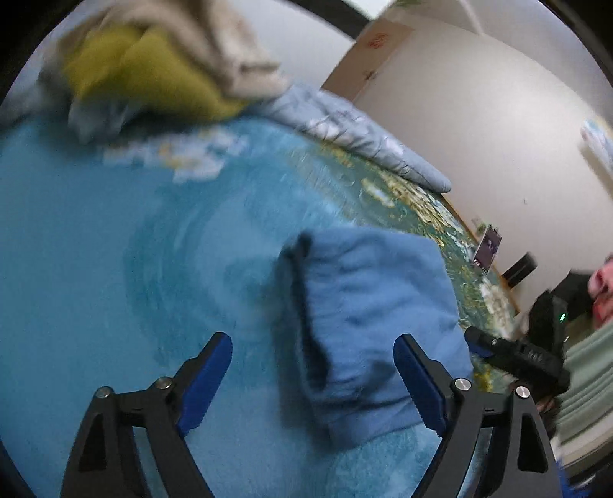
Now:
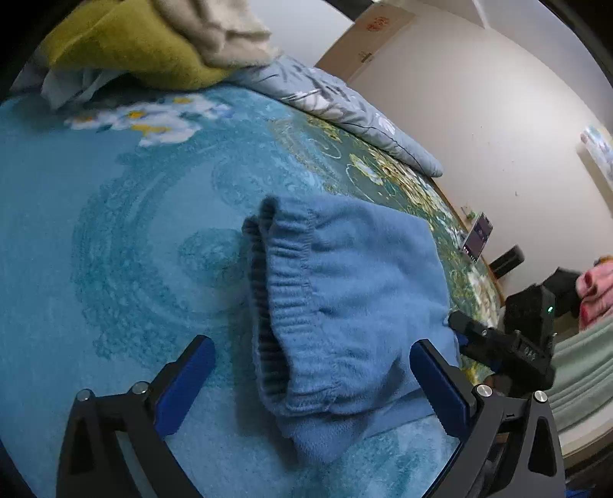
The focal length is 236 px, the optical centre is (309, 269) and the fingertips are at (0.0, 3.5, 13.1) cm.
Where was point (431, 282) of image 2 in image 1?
[441, 295]
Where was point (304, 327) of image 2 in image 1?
[336, 333]
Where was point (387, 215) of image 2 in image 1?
[399, 239]
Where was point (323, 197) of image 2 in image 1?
[346, 228]
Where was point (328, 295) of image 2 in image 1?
[354, 308]
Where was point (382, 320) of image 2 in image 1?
[398, 326]
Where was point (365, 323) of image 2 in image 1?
[385, 329]
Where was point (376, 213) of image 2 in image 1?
[390, 238]
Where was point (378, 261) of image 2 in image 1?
[393, 278]
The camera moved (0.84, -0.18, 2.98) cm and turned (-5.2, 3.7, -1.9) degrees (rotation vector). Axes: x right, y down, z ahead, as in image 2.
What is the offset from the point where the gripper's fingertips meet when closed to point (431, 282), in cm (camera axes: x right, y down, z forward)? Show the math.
In image 1: (441, 295)
Lens distortion: too large to triangulate
Depth ≈ 18.8 cm
Right of the camera ≈ 10.8 cm
Down from the camera ≈ 1.2 cm
Offset = (right, down, depth) - fingertips = (10.8, 1.2, 18.8) - (0.0, 3.5, 13.1) = (10.8, -2.3, 5.7) cm
If I closed now, would that point be between the fingertips? no
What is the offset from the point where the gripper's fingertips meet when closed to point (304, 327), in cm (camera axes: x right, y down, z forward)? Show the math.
In image 1: (336, 333)
Lens distortion: too large to triangulate
Depth ≈ 10.1 cm
Right of the camera = (x - centre x) · depth / focal length = (304 - 309) · 10.1 / 236 = -0.2 cm
Down from the camera = (y - centre y) · depth / focal length = (327 - 269) · 10.1 / 236 = 2.5 cm
Offset = (right, down, depth) - fingertips = (-0.2, 2.5, 10.1) - (0.0, 3.5, 13.1) = (-0.2, -1.0, -3.0) cm
If I closed now, would that point be between the fingertips? maybe
